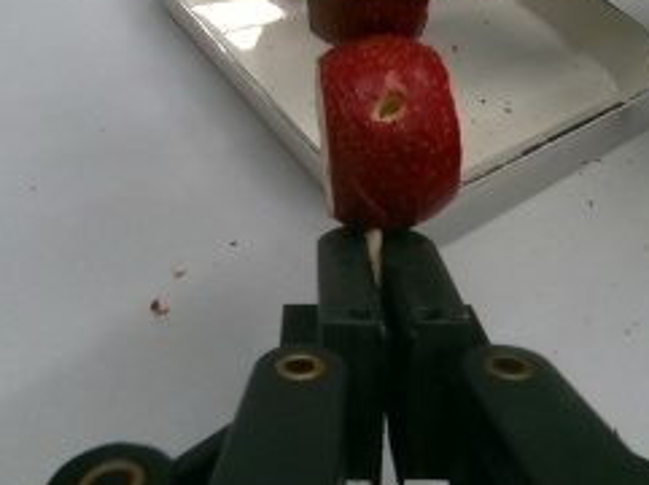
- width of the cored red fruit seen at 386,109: 0.020 m
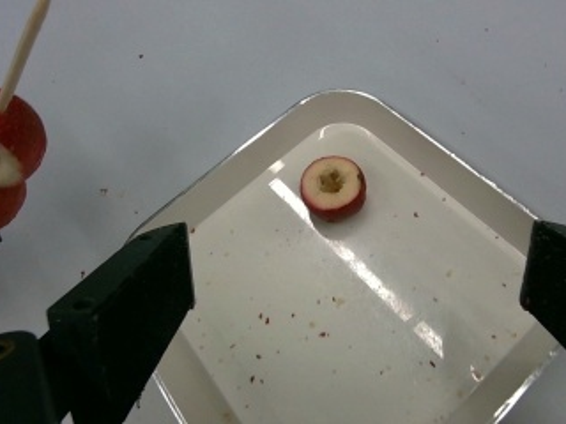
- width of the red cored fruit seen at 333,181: 0.027 m
